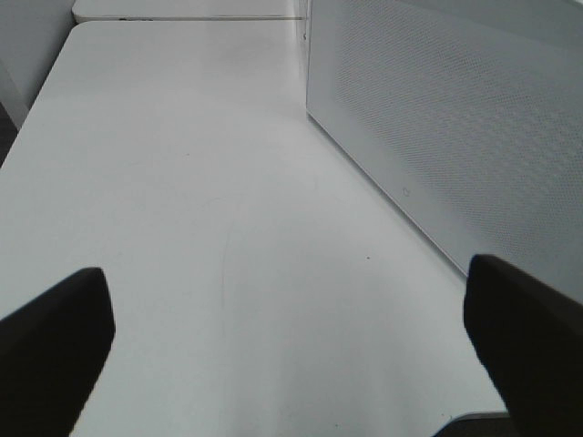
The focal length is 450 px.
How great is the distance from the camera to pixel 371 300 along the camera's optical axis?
39.0 centimetres

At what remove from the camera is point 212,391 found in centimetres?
34.2

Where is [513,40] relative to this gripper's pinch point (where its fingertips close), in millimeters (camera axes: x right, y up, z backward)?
(133, 126, -150)

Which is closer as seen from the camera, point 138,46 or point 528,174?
point 528,174

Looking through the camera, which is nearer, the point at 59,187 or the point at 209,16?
the point at 59,187

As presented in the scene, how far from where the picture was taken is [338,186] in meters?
0.475

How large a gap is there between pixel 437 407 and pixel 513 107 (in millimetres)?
219

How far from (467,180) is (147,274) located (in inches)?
11.18

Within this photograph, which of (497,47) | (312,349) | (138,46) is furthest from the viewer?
(138,46)

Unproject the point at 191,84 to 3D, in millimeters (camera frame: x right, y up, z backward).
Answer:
(-128, 150, -589)

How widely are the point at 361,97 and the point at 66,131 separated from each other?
1.129 feet

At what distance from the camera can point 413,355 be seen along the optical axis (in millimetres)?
360

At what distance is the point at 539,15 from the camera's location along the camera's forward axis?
0.250 m

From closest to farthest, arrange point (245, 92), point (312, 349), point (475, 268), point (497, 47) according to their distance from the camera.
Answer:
point (475, 268)
point (497, 47)
point (312, 349)
point (245, 92)

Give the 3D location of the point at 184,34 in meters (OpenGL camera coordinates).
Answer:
(-0.155, 0.243, -0.667)

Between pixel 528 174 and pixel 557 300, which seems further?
pixel 528 174

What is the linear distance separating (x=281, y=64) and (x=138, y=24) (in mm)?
240

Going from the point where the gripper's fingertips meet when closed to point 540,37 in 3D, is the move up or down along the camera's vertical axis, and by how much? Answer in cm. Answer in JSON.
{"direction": "up", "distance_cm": 12.2}

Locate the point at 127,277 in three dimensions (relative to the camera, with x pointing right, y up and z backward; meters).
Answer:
(-0.145, -0.071, -0.405)

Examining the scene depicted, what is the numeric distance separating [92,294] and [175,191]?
368 mm

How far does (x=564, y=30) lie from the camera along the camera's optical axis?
0.792ft

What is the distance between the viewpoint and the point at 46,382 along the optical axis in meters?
0.092

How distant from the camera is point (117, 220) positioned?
1.462 ft

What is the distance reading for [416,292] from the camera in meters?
0.395

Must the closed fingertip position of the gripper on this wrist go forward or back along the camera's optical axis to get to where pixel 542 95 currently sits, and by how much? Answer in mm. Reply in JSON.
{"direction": "forward", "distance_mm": 146}

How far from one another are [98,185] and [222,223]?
5.67 inches

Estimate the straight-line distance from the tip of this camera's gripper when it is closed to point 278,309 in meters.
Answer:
0.271
